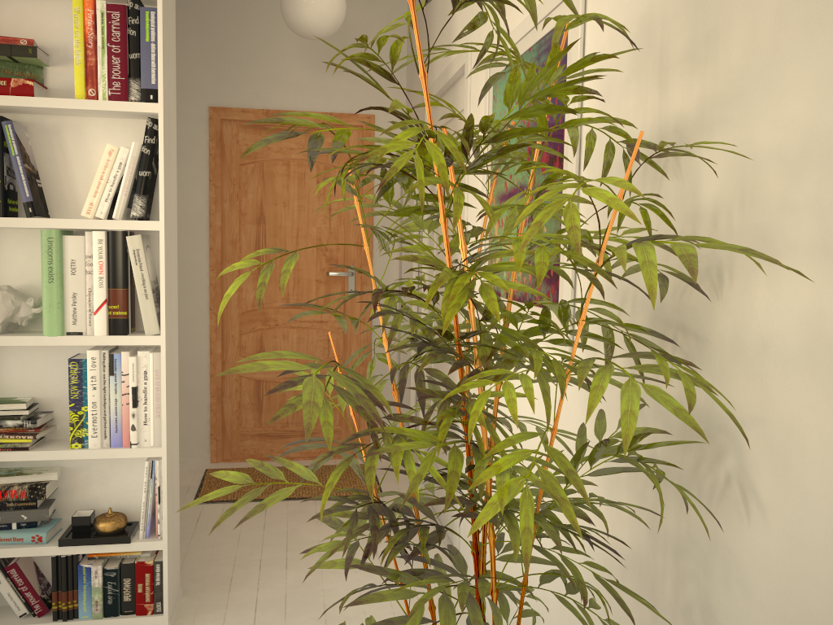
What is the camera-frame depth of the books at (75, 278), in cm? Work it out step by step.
Opposite edges: (73, 235), (75, 335)
Actual size parallel to the image plane ≈ 32.0 cm
Size in the image = √((75 − 73)² + (335 − 235)²) = 100 px
Focal length ≈ 720 px
Depth = focal length × actual size / size in the image = 720 × 32.0 / 100 = 230.4 cm
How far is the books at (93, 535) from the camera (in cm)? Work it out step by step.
Opposite edges: (59, 537), (136, 532)
Actual size parallel to the image plane ≈ 24.8 cm
Size in the image = √((136 − 59)² + (537 − 532)²) = 77 px
Depth = focal length × actual size / size in the image = 720 × 24.8 / 77 = 231.9 cm
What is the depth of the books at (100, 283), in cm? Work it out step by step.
Opposite edges: (99, 230), (101, 335)
Actual size parallel to the image plane ≈ 33.9 cm
Size in the image = √((101 − 99)² + (335 − 230)²) = 105 px
Depth = focal length × actual size / size in the image = 720 × 33.9 / 105 = 232.5 cm
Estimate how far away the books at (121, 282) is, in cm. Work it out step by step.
Opposite edges: (121, 230), (121, 335)
Actual size parallel to the image plane ≈ 33.7 cm
Size in the image = 335 − 230 = 105 px
Depth = focal length × actual size / size in the image = 720 × 33.7 / 105 = 231.1 cm
